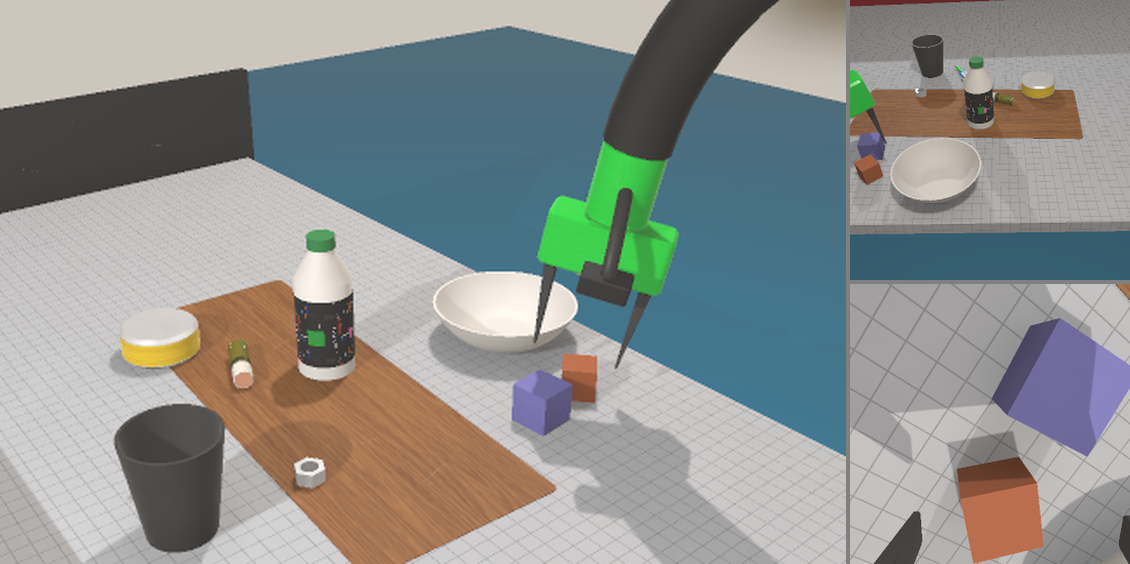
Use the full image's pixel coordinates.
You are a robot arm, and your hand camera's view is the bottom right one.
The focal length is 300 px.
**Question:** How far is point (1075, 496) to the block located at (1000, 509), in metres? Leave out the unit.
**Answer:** 0.066

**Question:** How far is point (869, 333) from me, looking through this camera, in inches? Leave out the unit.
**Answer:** 5.6

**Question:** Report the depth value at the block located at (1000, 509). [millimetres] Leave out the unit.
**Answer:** 134

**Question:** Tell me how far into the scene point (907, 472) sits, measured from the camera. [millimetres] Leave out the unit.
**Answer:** 160

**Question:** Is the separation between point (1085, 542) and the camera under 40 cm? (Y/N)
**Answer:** Y

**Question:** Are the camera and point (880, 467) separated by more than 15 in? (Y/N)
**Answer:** N

